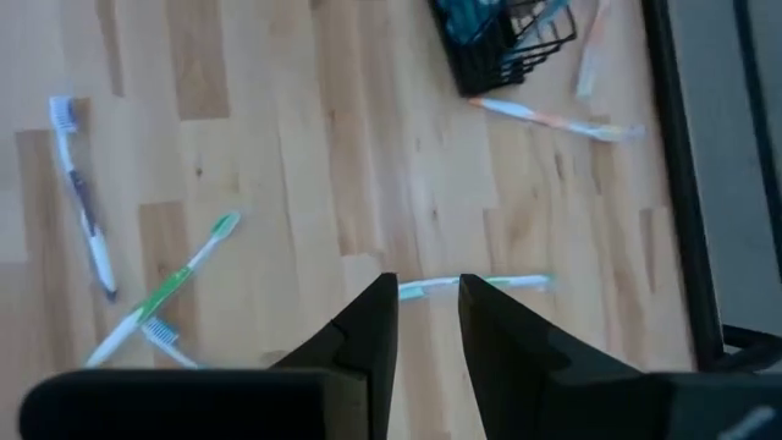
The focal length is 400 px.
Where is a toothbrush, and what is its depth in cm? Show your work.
Location: (61, 103)
Edges: (58, 96), (105, 294)
Size in pixels = √((105 - 58)² + (294 - 96)²) = 204 px
True size ≈ 17.5 cm
Depth = focal length · true size / size in pixels = 400 · 17.5 / 204 = 34.3 cm
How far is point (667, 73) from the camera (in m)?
0.463
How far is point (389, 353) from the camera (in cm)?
8.2
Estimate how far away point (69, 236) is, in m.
0.343
